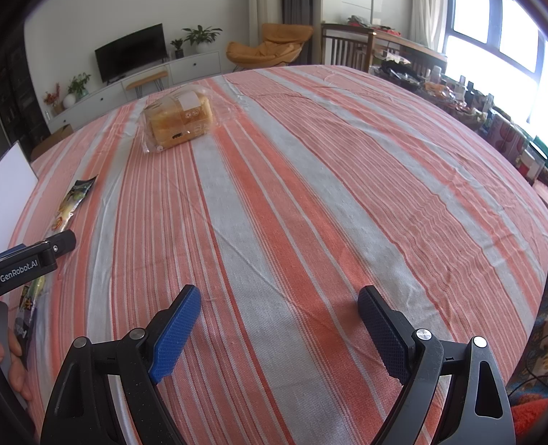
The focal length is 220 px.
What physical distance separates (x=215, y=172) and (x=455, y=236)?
214 mm

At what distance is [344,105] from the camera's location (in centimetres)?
29.7

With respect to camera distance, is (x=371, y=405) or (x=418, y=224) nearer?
(x=371, y=405)

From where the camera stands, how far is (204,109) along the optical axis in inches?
8.15

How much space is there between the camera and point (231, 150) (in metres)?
0.21

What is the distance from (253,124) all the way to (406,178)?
18.3 centimetres

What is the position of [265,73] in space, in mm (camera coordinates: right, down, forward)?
(-21, -355, 446)

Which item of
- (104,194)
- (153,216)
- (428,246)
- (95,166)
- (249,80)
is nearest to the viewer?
(428,246)

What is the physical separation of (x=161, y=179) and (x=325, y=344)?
0.623 feet

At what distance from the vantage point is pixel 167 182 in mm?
186

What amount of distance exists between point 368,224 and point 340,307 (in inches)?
2.56

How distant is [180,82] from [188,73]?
144 mm

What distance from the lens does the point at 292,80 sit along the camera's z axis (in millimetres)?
394

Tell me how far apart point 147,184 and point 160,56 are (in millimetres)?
2794

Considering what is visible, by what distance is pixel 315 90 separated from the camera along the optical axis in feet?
1.13

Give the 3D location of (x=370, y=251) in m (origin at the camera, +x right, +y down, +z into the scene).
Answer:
(0.062, 0.018, 0.133)

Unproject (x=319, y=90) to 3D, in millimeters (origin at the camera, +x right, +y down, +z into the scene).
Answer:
(82, -240, 347)

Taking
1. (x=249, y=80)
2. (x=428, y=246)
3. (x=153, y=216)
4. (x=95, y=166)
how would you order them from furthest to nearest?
(x=249, y=80)
(x=95, y=166)
(x=153, y=216)
(x=428, y=246)

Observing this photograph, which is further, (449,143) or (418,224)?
(449,143)

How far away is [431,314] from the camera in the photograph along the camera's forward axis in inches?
3.98

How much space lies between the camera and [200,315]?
11.0cm

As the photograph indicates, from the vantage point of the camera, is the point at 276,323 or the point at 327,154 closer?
the point at 276,323

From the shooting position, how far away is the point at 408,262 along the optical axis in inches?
4.98
